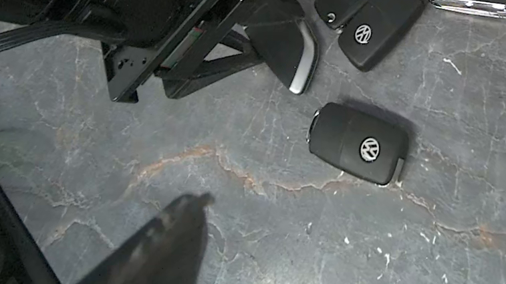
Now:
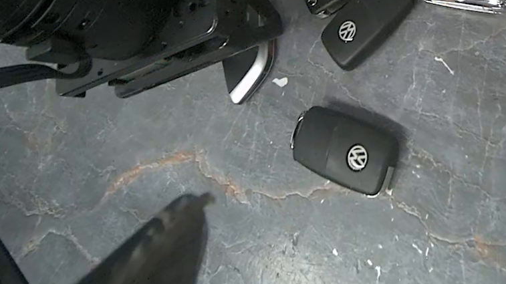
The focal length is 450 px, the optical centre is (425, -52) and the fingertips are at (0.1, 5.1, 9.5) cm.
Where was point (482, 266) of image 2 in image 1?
[486, 254]
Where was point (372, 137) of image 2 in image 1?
[384, 130]
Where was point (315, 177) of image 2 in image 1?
[329, 169]
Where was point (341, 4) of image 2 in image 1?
[356, 9]
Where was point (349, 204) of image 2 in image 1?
[361, 195]
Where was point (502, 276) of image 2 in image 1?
[505, 262]
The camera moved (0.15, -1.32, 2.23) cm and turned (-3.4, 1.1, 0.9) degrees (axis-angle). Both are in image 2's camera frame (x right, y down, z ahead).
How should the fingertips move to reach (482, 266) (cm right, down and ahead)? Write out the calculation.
In image 1: (486, 254)
Lens distortion: small
With the camera's turn undone = (486, 254) rotated by (3.4, -1.1, -0.9) degrees = (480, 215)
Shift in y = 215 - 266 = -51 px
Pixels from centre = 215 - (-52) = 267 px
Depth = (focal length * move down - pixels from centre * move ahead) / shift = (450 * (-1.32) - 267 * 2.23) / (-51) = (-594 - 595.41) / (-51) = -1189.41 / (-51) = 23.3 cm
Right of the camera ~ 3.0 cm
Down from the camera ~ 15.4 cm
Offset = (right, down, depth) - fingertips = (3.0, 15.4, 23.3) - (0.1, 5.1, 9.5) = (2.9, 10.3, 13.8) cm
Between the fingers? no
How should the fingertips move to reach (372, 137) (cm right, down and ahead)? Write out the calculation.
In image 1: (384, 130)
Lens distortion: small
With the camera's turn undone = (384, 130) rotated by (3.4, -1.1, -0.9) degrees = (379, 101)
Shift in y = 101 - 137 = -36 px
Pixels from centre = 101 - (-52) = 153 px
Depth = (focal length * move down - pixels from centre * move ahead) / shift = (450 * (-1.32) - 153 * 2.23) / (-36) = (-594 - 341.19) / (-36) = -935.19 / (-36) = 26.0 cm
Right of the camera ~ -3.0 cm
Down from the camera ~ 10.2 cm
Offset = (right, down, depth) - fingertips = (-3.0, 10.2, 26.0) - (0.1, 5.1, 9.5) = (-3.1, 5.1, 16.5) cm
Between the fingers? no
